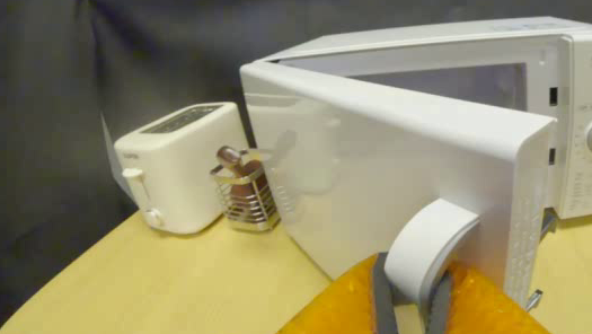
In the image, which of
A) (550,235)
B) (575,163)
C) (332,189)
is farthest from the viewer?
(550,235)

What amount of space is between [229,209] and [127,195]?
585mm

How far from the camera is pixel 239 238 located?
0.540 m

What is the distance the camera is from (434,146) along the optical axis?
0.130 metres

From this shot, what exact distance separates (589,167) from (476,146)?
32.1 centimetres

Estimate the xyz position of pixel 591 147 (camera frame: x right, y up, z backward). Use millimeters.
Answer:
(306, 8, -288)

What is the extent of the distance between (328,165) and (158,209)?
40.7 centimetres

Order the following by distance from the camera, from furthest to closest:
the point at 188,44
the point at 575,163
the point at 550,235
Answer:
the point at 188,44 > the point at 550,235 > the point at 575,163

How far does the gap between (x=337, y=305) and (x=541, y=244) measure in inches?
14.03

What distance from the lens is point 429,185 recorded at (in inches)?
5.60

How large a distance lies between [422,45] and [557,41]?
0.142m

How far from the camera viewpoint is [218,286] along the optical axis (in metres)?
0.443

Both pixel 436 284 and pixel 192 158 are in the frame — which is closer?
pixel 436 284

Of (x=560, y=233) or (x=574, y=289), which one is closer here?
(x=574, y=289)

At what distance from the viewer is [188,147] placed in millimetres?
536

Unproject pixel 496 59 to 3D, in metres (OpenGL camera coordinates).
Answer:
(0.195, 0.117, -0.299)

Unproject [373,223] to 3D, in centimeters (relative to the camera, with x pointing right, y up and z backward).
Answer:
(4.4, -3.9, -20.7)

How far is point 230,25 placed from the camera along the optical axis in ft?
2.401

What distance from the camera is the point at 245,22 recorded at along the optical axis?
28.34 inches

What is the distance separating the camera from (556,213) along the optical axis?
36.8 centimetres

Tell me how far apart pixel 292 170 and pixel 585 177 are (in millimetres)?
321

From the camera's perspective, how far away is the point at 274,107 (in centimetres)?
30.6

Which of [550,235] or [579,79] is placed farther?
[550,235]
